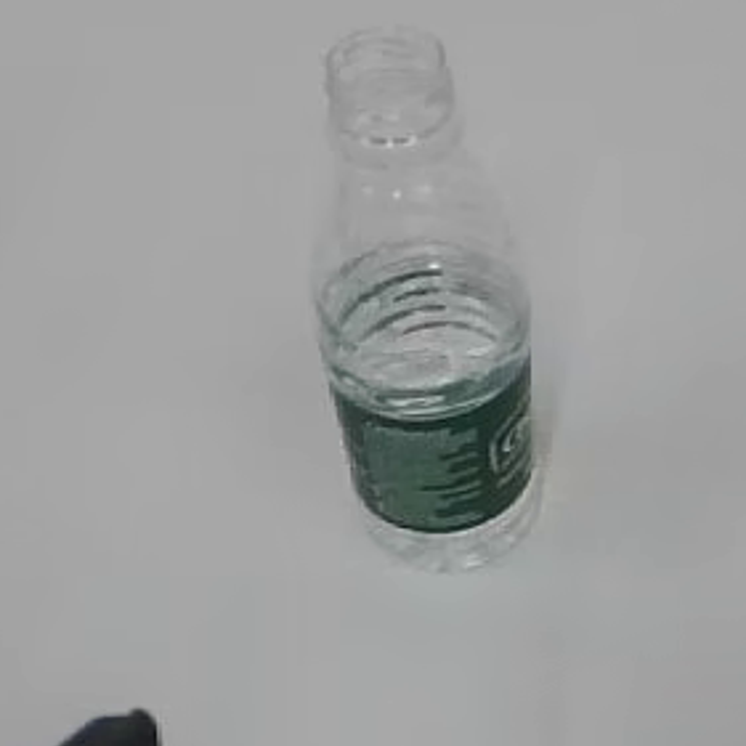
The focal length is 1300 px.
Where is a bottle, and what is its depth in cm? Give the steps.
Pixel: (426, 317)
Edge pixels: (317, 306), (526, 287)
Size in the image = sqrt((526 - 317)**2 + (306 - 287)**2) = 210 px
Actual size ~ 5.8 cm
Depth = focal length * actual size / size in the image = 1300 * 5.8 / 210 = 35.9 cm
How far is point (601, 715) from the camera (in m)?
0.383
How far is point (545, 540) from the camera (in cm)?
42.6
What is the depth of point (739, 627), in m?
0.400
